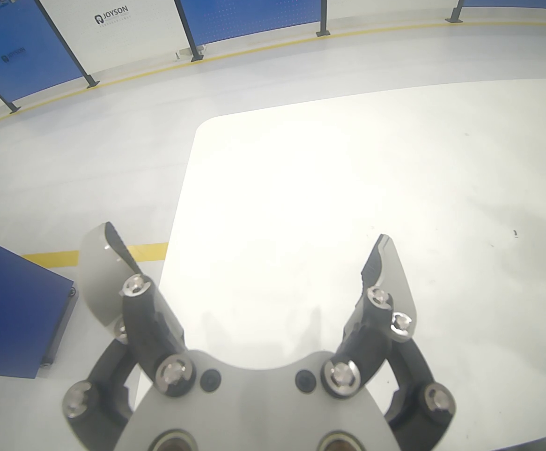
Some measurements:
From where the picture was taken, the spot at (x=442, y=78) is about 5.7 feet away.
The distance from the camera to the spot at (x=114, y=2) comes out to 6.9 feet.
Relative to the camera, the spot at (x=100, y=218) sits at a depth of 4.5 feet.
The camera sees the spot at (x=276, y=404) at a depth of 0.2 feet.
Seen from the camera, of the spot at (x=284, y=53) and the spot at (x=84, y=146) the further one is the spot at (x=284, y=53).
